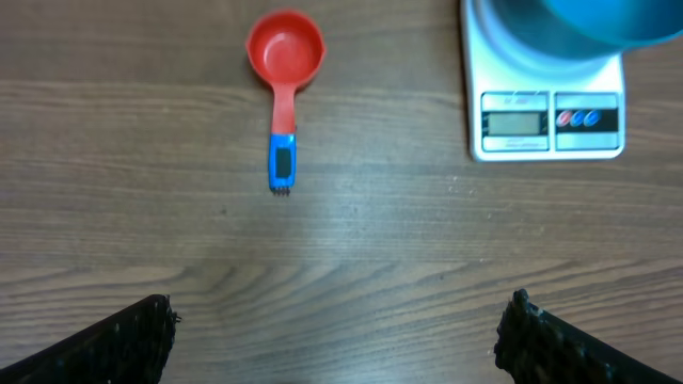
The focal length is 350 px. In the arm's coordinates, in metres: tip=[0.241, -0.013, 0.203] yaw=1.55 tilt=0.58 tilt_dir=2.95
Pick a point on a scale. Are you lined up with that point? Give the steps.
Scale: at (546, 99)
Going straight down, the gripper lands at: (314, 259)
Gap right in the image ≈ 0.214 m
Gap up in the image ≈ 0.149 m
Image right, in the arm's axes = (cos(yaw), sin(yaw)) = (cos(1.55), sin(1.55)) = (0.021, 1.000)
Image up, in the arm's axes = (-sin(yaw), cos(yaw)) = (-1.000, 0.021)
Move = gap right × image right + gap up × image up = 0.214 × (0.021, 1.000) + 0.149 × (-1.000, 0.021) = (-0.145, 0.217) m
Goal = tip + move = (0.241, -0.013) + (-0.145, 0.217) = (0.096, 0.204) m
Length of the move = √((-0.145)² + 0.217²) = 0.261 m
Lined up (within 0.02 m)? 0.261 ≥ 0.02, so no
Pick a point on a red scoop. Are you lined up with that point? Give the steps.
Red scoop: at (285, 44)
Going straight down, the gripper lands at: (314, 259)
Gap right in the image ≈ -0.030 m
Gap up in the image ≈ 0.194 m
Image right, in the arm's axes = (cos(yaw), sin(yaw)) = (cos(1.55), sin(1.55)) = (0.021, 1.000)
Image up, in the arm's axes = (-sin(yaw), cos(yaw)) = (-1.000, 0.021)
Move = gap right × image right + gap up × image up = -0.030 × (0.021, 1.000) + 0.194 × (-1.000, 0.021) = (-0.195, -0.026) m
Goal = tip + move = (0.241, -0.013) + (-0.195, -0.026) = (0.046, -0.039) m
Length of the move = √((-0.195)² + (-0.026)²) = 0.197 m
Lined up (within 0.02 m)? 0.197 ≥ 0.02, so no
